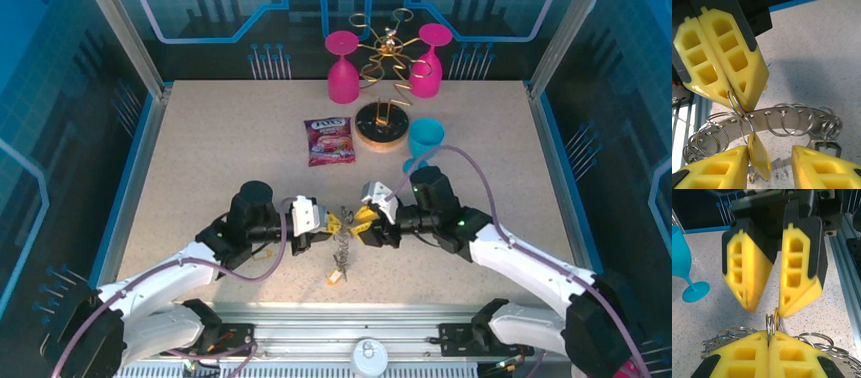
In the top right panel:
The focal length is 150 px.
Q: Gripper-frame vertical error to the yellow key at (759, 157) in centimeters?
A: 0.7 centimeters down
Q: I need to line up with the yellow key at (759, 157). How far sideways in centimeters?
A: 0.7 centimeters left
